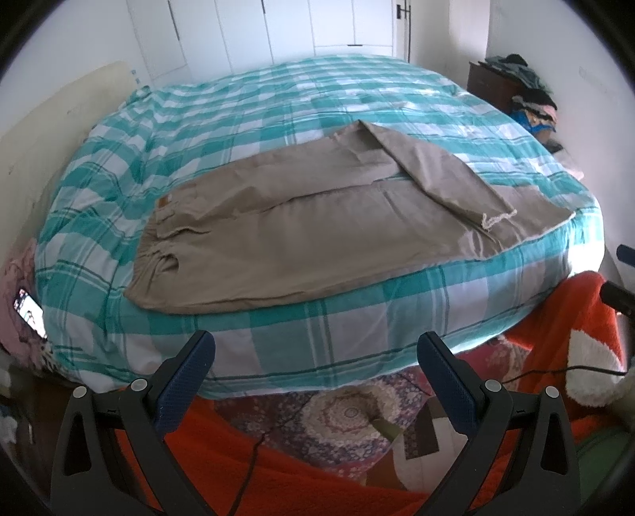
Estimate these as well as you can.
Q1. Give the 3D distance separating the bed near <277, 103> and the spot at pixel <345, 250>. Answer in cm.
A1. 70.7 centimetres

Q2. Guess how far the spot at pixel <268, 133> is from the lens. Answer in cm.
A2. 61.2 centimetres

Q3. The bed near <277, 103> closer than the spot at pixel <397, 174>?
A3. no

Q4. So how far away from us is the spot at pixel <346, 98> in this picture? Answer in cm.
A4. 71.4 centimetres

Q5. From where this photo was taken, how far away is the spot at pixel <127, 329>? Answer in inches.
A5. 12.0 inches

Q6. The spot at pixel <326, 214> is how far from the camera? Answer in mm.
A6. 411 millimetres

